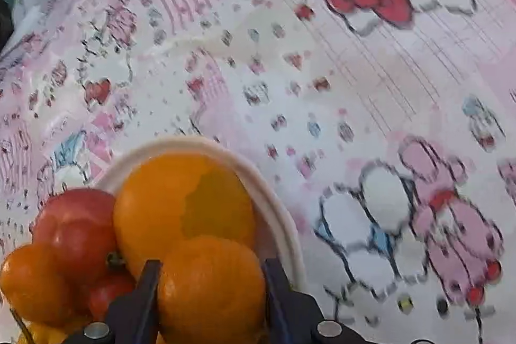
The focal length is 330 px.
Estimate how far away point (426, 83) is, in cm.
13.2
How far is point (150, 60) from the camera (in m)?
0.28
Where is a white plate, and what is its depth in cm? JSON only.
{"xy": [277, 237], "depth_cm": 15.9}
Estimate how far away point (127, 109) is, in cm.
28.1
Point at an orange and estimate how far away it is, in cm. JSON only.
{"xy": [179, 196], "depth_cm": 14.4}
